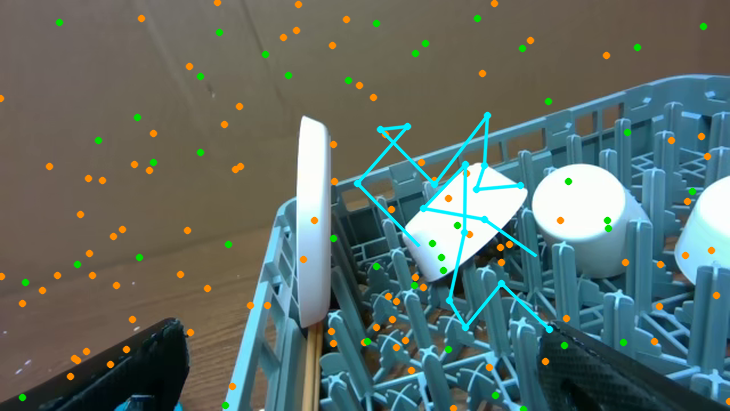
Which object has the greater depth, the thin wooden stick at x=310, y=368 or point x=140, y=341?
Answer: The thin wooden stick at x=310, y=368
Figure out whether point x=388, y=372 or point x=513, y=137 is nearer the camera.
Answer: Point x=388, y=372
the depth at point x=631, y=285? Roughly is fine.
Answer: 260mm
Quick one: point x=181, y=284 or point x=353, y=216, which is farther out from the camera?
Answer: Point x=181, y=284
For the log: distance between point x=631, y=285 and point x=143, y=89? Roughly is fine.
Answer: 658mm
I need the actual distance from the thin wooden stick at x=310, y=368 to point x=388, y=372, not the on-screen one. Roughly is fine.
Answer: 62mm
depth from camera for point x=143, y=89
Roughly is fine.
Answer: 570mm
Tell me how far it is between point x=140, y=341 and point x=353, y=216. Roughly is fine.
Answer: 377mm
